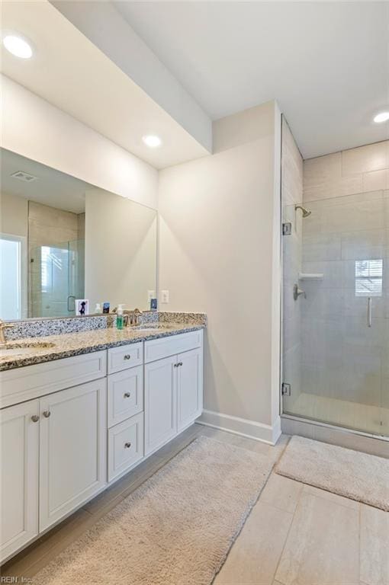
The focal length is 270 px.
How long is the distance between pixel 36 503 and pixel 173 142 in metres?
2.49

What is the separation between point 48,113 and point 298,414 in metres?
2.97

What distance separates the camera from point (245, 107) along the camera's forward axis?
2250 millimetres

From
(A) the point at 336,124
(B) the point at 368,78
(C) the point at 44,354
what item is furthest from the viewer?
(A) the point at 336,124

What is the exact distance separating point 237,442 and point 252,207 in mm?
1902

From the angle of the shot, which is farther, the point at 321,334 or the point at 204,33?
the point at 321,334

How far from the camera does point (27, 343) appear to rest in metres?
1.60

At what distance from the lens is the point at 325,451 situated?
2037 mm

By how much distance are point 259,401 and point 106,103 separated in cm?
244

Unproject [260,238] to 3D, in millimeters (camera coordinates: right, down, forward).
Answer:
(534, -435, 2188)

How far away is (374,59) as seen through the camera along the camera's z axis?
182cm

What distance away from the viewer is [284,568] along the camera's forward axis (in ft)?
3.83

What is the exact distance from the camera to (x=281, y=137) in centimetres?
232

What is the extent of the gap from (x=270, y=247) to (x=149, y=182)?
1388 mm

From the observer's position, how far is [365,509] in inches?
58.2

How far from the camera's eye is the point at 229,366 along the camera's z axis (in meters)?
2.34

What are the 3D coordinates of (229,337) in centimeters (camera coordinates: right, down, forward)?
(30, 39, 234)

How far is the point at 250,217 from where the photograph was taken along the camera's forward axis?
7.33ft

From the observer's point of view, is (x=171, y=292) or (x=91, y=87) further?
(x=171, y=292)

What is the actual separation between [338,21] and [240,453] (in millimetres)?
2839

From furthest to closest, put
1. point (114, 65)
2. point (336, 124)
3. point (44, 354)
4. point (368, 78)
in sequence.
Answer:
point (336, 124) > point (368, 78) > point (114, 65) > point (44, 354)

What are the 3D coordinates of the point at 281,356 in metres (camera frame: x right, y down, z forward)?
(0.76, 0.56, 2.35)

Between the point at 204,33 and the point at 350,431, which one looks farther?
the point at 350,431
